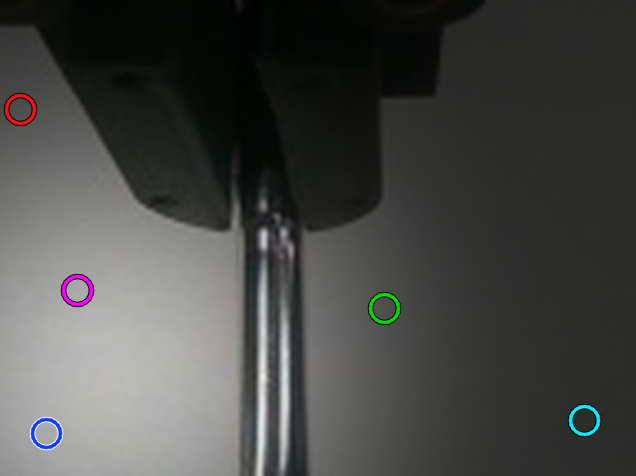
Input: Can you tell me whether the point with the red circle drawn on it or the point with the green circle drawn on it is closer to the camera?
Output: The point with the red circle drawn on it.
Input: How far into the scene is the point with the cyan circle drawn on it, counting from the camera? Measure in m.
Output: Around 0.260 metres.
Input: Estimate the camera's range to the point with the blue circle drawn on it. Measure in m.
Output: Around 0.235 metres.
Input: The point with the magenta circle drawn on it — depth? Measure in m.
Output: Around 0.218 metres.
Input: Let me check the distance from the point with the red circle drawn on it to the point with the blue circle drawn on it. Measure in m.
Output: Around 0.082 metres.
